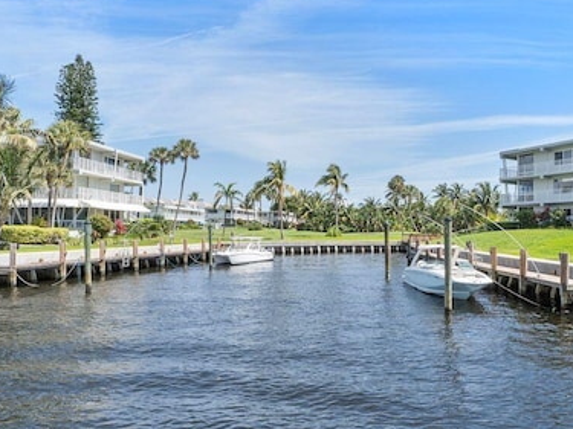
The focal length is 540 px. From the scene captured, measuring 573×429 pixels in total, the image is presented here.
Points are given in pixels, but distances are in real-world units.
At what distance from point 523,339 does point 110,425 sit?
40.2 ft

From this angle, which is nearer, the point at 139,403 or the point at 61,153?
the point at 139,403

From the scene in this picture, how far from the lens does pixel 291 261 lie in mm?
55026

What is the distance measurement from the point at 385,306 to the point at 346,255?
3940 cm

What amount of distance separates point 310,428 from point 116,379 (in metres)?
5.82

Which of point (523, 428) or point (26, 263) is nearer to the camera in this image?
point (523, 428)

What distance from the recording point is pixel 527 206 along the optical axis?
2284 inches

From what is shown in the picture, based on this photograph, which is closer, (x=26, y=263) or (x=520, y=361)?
(x=520, y=361)

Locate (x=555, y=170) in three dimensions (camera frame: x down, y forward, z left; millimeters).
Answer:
(-4502, 52176, -27206)

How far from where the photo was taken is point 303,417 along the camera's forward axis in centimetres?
1043

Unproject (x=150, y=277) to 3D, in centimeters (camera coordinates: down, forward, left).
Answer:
(454, 4058, 956)

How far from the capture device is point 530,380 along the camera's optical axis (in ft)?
39.6

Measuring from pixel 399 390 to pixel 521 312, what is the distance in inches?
471

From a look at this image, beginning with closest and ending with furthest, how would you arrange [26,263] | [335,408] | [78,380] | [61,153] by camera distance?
[335,408] < [78,380] < [26,263] < [61,153]

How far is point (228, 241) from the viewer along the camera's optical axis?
64.1 metres

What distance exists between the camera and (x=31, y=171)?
4793 centimetres

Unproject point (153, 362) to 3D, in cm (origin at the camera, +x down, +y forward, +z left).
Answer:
(401, 1517, 352)

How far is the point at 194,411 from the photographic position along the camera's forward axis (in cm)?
1104

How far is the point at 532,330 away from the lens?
697 inches

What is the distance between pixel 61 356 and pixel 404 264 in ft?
120

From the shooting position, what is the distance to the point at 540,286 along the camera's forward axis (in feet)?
74.8

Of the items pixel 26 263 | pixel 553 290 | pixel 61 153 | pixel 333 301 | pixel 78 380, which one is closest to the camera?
pixel 78 380

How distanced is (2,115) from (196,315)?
26.3m
